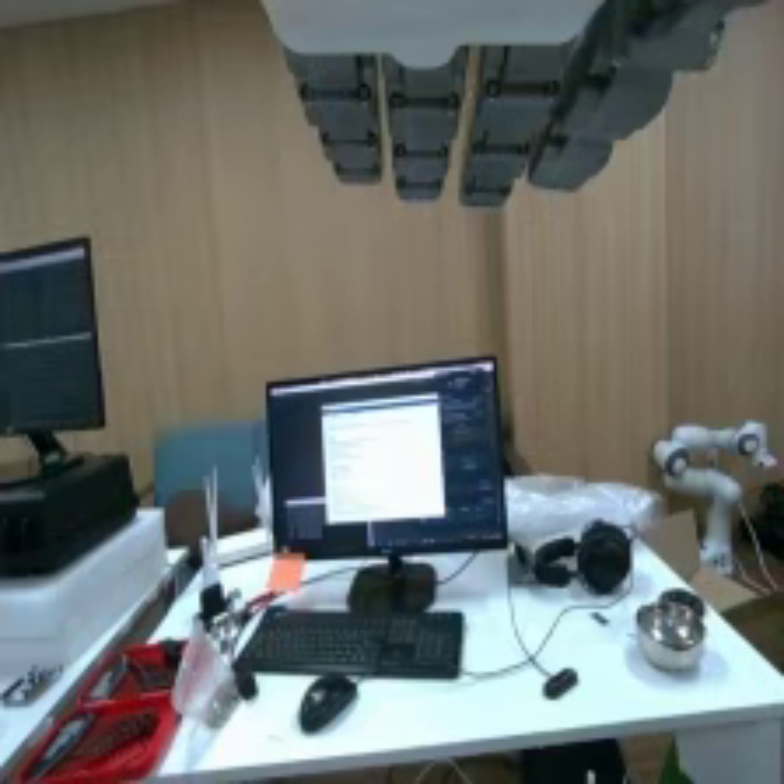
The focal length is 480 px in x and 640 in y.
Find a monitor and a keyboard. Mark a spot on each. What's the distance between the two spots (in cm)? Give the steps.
Monitor: pixel (393, 463), depth ~ 110.9 cm
Keyboard: pixel (285, 642), depth ~ 99.1 cm
Gap in the image plane ~ 34.8 cm
Depth gap = 110.9 - 99.1 = 11.8 cm
Total distance = sqrt(gap in the image plane**2 + depth gap**2) = sqrt(34.8**2 + 11.8**2) = 36.7 cm
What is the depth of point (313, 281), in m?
2.82
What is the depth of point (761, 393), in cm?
273.2
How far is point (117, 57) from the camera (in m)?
2.75
